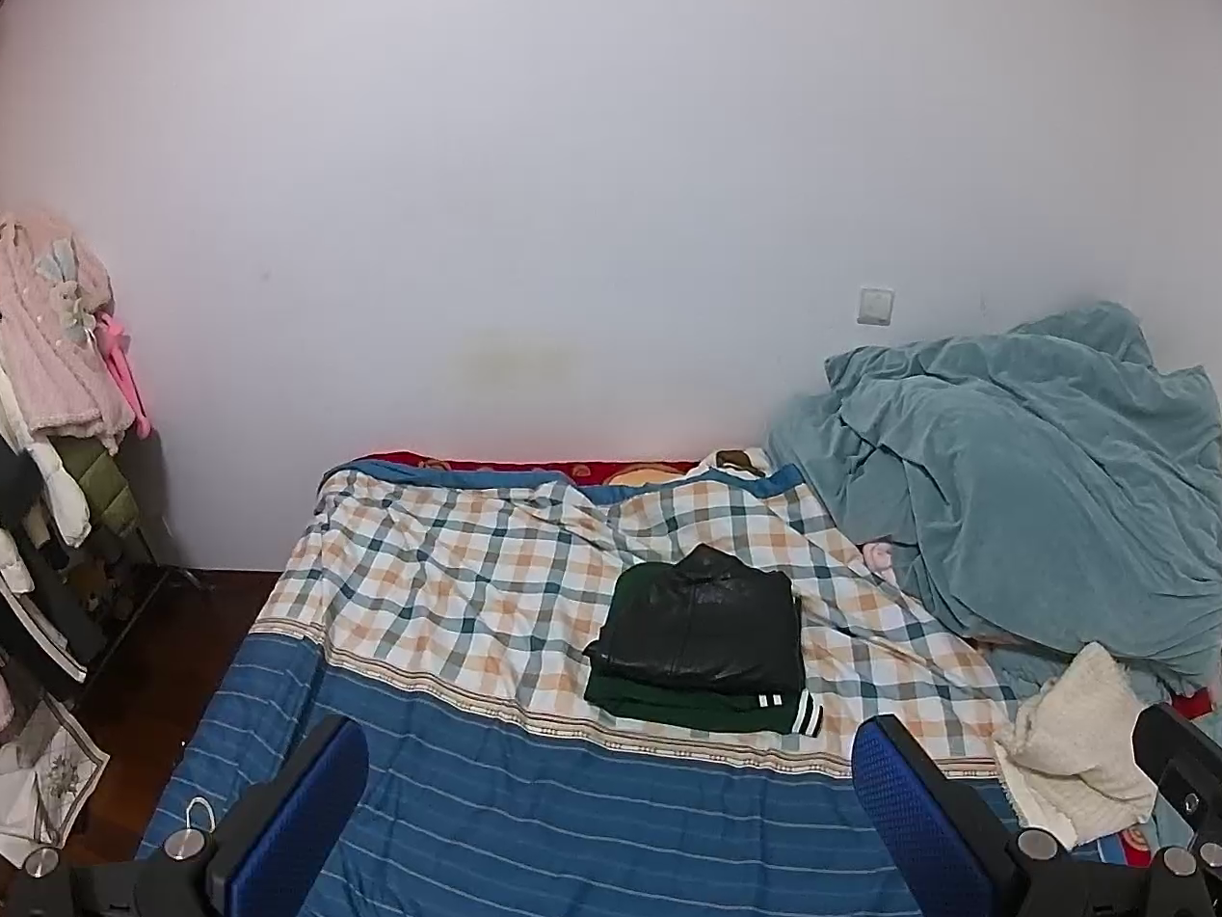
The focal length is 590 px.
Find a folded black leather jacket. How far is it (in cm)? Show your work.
Location: (703, 617)
Opposite edges: (609, 610), (798, 626)
Span in the image = sqrt((798 - 609)^2 + (626 - 610)^2) = 190 px
Real span ≈ 28.5 cm
Distance = focal length * real span / span in the image = 590 * 28.5 / 190 = 88.5 cm
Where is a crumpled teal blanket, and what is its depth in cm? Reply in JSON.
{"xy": [1016, 478], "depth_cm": 75.8}
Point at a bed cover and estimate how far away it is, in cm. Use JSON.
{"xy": [458, 585], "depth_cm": 100.7}
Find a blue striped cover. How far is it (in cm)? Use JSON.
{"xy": [562, 902], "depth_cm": 59.2}
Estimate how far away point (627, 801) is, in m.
0.696
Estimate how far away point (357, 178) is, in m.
0.945
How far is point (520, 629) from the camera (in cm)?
93.3
